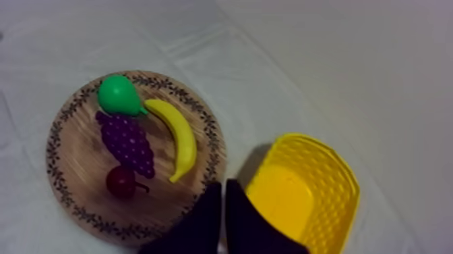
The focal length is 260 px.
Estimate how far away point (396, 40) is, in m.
0.401
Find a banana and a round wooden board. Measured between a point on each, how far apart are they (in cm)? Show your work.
Banana: at (159, 107), depth: about 42.4 cm
Round wooden board: at (128, 222), depth: about 35.0 cm
Offset across the image: about 17.8 cm
Depth offset = 42.4 - 35.0 = 7.4 cm
Distance = sqrt(offset across the image^2 + depth offset^2) = sqrt(17.8^2 + 7.4^2) = 19.3 cm
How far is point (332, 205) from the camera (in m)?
0.429
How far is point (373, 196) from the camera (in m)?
0.527
